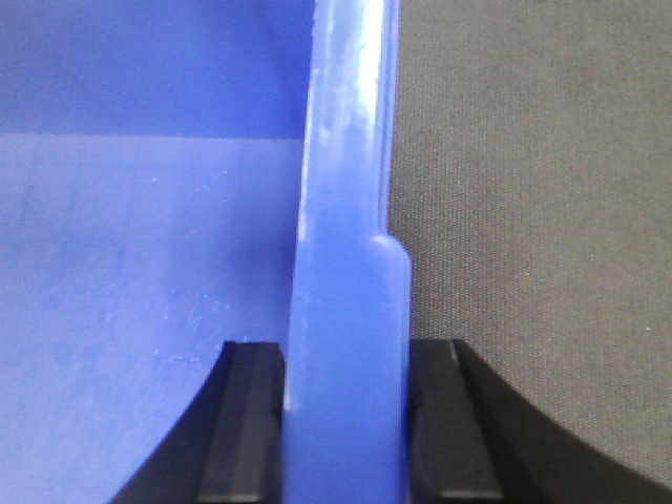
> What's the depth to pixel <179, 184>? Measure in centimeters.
Approx. 29.7 cm.
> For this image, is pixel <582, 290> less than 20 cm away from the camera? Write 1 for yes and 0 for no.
0
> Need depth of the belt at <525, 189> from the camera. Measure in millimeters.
Approx. 318 mm.
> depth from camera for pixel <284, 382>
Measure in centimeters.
Approx. 9.7 cm.
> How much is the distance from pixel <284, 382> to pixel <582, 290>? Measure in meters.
Approx. 0.251 m.
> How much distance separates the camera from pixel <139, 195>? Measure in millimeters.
Approx. 297 mm.
